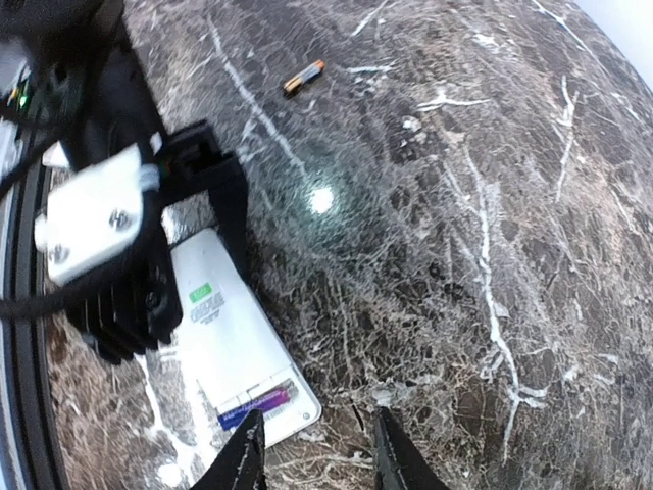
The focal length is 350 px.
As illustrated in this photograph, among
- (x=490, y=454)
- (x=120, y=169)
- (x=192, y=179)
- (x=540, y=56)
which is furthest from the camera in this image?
(x=540, y=56)

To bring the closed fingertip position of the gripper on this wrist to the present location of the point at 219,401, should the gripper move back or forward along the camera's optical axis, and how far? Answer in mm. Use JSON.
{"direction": "forward", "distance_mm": 90}

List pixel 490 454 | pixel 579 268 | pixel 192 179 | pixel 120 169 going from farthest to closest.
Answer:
1. pixel 579 268
2. pixel 490 454
3. pixel 192 179
4. pixel 120 169

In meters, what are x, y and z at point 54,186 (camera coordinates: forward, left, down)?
(0.263, 0.248, -0.056)

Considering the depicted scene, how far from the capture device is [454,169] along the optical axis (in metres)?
0.24

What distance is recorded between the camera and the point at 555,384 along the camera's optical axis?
7.38 inches

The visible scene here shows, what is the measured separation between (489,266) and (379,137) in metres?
0.13

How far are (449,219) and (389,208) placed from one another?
43mm

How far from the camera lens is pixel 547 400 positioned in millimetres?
185

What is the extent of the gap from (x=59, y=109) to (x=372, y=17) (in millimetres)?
313

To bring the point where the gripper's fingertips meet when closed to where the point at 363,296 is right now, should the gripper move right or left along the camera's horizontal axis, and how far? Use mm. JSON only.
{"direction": "right", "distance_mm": 29}

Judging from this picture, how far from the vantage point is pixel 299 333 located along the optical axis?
211 millimetres

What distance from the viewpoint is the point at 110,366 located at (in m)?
0.21

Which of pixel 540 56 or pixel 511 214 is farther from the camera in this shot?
pixel 540 56

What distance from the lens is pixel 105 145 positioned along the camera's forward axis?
0.437 feet

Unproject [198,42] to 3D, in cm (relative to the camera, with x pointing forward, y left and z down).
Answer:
(31.1, 12.5, -21.4)

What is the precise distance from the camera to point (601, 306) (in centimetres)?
20.2

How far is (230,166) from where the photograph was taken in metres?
0.16

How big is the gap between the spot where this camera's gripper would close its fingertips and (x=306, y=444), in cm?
11.7

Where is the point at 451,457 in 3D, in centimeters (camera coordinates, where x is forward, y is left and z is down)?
(17.9, -8.4, 13.2)

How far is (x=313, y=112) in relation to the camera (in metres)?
0.27

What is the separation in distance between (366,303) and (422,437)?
93 millimetres

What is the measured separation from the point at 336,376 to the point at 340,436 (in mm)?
38

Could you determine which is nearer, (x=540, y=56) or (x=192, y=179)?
(x=192, y=179)

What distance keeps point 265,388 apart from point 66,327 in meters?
0.17

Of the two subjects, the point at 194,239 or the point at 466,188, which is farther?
the point at 466,188

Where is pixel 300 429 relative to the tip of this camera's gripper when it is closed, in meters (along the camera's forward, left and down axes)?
(0.090, 0.010, 0.054)
